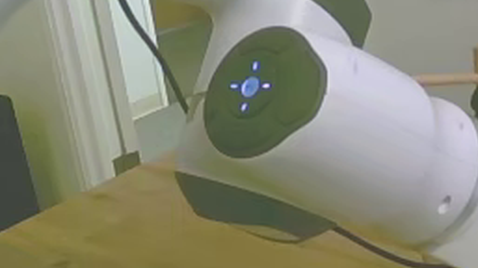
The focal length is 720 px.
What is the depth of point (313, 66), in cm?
33.7
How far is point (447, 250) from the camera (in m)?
0.399
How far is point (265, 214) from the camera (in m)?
0.392
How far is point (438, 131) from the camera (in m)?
0.377
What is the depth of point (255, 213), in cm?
39.3
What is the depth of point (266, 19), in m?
0.439
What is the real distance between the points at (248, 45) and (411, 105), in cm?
8.7
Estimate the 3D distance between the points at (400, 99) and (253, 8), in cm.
12.6
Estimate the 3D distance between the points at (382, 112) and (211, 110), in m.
0.084
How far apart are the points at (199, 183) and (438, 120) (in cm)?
14.0
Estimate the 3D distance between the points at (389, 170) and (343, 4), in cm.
13.5
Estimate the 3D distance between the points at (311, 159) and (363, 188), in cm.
3.6
